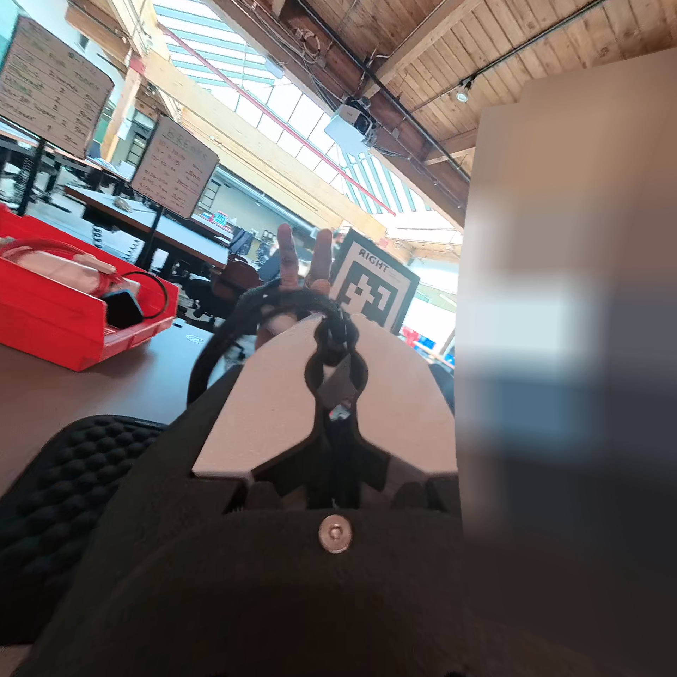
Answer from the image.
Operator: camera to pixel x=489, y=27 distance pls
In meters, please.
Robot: ~2.37m.
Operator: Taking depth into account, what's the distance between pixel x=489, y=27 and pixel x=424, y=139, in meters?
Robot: ~1.82m.
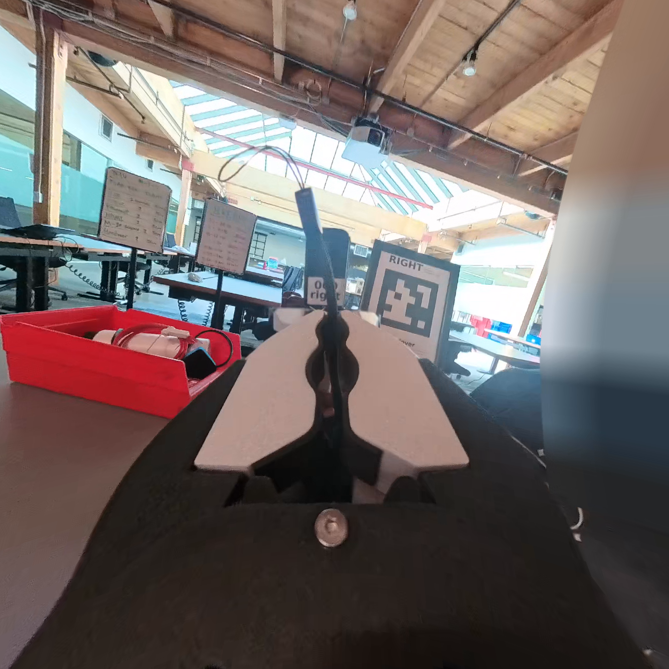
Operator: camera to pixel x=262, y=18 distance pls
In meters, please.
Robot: ~3.01m.
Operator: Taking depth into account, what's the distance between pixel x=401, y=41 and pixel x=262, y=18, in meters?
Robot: ~1.55m.
